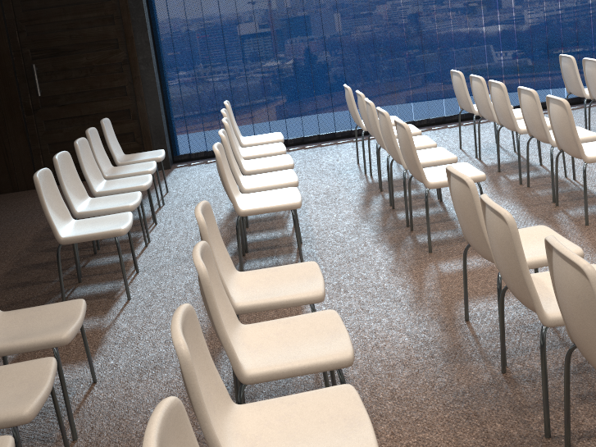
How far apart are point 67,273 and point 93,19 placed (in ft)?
12.8

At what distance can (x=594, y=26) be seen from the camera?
29.3 feet

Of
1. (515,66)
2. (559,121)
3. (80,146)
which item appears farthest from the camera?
(515,66)

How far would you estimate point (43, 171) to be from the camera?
4.91 meters

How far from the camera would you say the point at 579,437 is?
2.87 metres

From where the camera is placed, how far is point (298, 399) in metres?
2.51

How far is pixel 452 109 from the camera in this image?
911 cm

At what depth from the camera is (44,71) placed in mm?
8380

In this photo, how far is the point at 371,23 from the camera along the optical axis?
8693mm

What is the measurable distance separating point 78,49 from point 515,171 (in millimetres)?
5173

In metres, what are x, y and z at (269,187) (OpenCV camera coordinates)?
(-0.21, -0.27, 5.39)

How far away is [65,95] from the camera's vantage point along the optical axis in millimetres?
8498

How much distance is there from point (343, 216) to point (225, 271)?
253 centimetres

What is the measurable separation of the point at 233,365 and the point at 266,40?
658 centimetres

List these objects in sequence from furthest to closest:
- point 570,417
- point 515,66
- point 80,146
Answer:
1. point 515,66
2. point 80,146
3. point 570,417

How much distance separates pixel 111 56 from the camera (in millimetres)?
8383

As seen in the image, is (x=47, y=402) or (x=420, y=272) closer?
(x=47, y=402)

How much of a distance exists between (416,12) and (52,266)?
17.7 feet

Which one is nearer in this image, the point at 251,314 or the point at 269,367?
the point at 269,367

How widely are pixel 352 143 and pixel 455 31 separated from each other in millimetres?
1934

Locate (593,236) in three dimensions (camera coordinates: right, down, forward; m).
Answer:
(1.97, 0.09, 4.80)

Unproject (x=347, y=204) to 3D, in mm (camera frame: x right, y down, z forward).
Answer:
(431, -168, 6315)

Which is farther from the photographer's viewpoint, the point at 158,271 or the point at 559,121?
the point at 158,271
